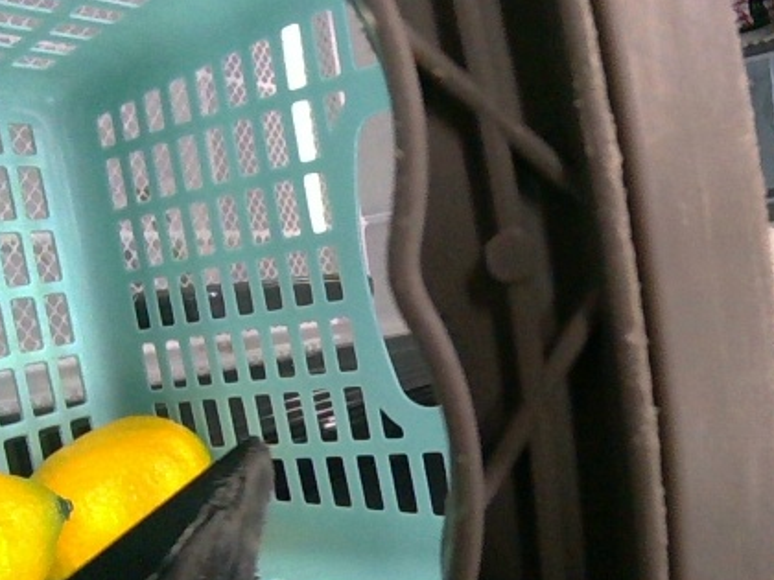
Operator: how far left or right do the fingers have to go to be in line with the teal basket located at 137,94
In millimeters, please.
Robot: My estimate is 145 mm to the left.
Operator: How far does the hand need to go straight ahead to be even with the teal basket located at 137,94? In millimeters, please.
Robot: 225 mm or so.
